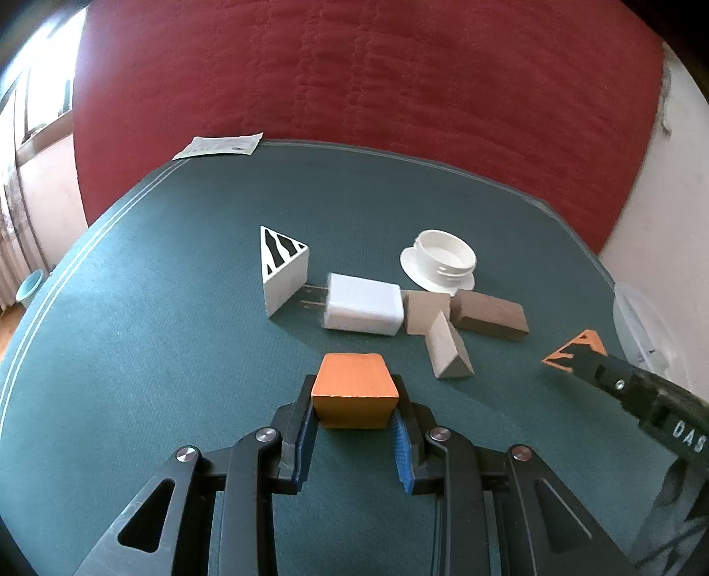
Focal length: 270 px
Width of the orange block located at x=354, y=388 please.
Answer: 31 mm.
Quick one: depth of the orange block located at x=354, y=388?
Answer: 96 mm.
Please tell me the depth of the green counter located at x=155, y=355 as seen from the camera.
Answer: 126 mm.
